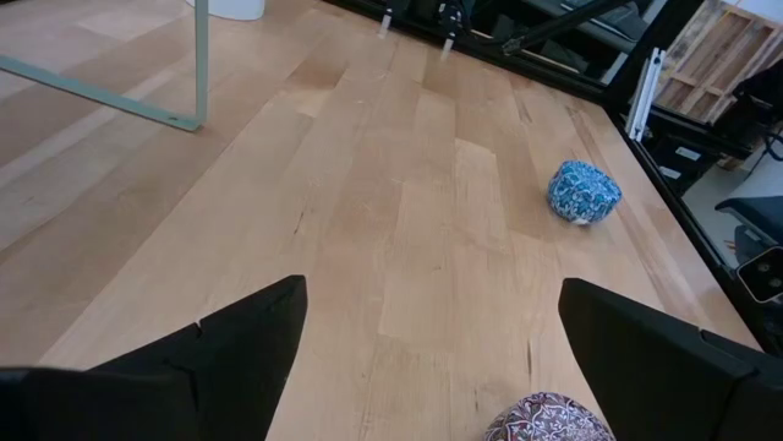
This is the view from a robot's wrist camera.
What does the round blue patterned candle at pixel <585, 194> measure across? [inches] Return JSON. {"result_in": 2.4}
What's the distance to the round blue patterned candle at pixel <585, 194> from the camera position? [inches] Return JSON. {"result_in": 14.3}
